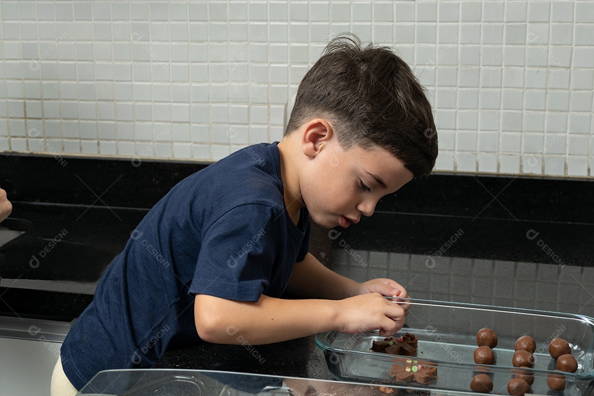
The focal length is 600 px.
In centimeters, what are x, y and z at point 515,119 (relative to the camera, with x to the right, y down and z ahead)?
(56, -20, 154)

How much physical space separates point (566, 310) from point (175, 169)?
106 cm

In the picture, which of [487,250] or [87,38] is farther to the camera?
[87,38]

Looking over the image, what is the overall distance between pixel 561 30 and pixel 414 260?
686 millimetres

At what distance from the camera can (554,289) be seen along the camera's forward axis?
118 cm

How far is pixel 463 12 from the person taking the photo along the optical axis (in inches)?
59.2

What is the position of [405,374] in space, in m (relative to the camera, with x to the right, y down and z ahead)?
(0.13, 0.22, 0.74)

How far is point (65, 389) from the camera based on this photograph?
0.96 m

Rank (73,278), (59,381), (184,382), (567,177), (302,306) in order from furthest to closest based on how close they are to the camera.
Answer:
(567,177) → (73,278) → (59,381) → (302,306) → (184,382)

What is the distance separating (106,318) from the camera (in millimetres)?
939

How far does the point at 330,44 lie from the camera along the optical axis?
3.21 feet

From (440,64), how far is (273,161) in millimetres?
816

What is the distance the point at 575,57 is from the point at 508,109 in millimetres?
196

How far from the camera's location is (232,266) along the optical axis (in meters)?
0.74

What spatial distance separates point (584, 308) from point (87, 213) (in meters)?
1.28

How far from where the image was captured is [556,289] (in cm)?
118

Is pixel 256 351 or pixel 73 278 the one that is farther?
pixel 73 278

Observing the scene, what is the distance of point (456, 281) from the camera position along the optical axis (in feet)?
4.04

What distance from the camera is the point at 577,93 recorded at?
59.2 inches

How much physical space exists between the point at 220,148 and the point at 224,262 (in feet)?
3.14

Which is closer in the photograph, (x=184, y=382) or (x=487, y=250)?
(x=184, y=382)

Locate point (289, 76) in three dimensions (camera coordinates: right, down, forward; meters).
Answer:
(-0.02, -0.32, 1.61)

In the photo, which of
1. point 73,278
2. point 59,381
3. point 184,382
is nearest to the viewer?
point 184,382
